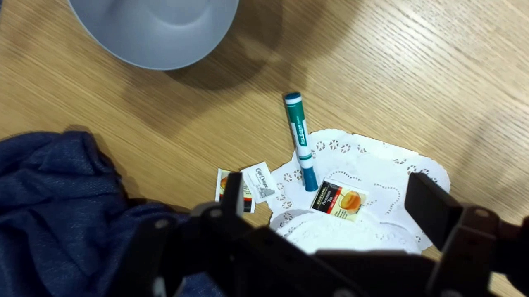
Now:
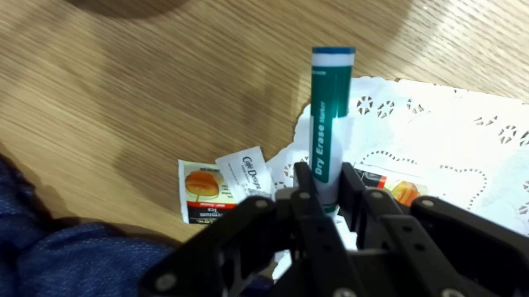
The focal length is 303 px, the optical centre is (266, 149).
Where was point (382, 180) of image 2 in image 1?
[339, 189]
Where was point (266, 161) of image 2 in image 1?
[271, 171]
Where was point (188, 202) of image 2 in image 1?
[220, 194]
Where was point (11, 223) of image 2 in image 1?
[113, 199]
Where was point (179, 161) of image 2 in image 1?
[218, 169]
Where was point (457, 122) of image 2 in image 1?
[382, 161]
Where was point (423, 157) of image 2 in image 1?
[363, 179]
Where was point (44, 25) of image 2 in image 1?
[152, 86]
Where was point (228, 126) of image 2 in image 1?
[251, 151]
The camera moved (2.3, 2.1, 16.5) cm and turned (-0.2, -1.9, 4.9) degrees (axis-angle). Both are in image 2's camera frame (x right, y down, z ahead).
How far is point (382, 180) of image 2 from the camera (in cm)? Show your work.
Same point in image 1: (339, 189)
Lens distortion: small
Corrected for the turn = (339, 189) rotated by (0.2, 1.9, -4.9) degrees = (353, 181)
Parallax in x = 353 - 382 = -29 px
Pixels from centre = 353 - 266 = 87 px
Depth = (focal length · move right - pixels from centre · move ahead) / parallax = (303 · 2.3 - 87 · 16.5) / (-29) = (696.9 - 1435.5) / (-29) = -738.6 / (-29) = 25.5 cm
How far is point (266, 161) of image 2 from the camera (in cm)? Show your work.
Same point in image 1: (271, 171)
Lens distortion: small
Corrected for the turn = (271, 171) rotated by (0.2, 1.9, -4.9) degrees = (283, 169)
Parallax in x = 283 - 266 = 17 px
Pixels from centre = 283 - 266 = 17 px
Depth = (focal length · move right - pixels from centre · move ahead) / parallax = (303 · 2.3 - 17 · 16.5) / 17 = (696.9 - 280.5) / 17 = 416.4 / 17 = 24.5 cm
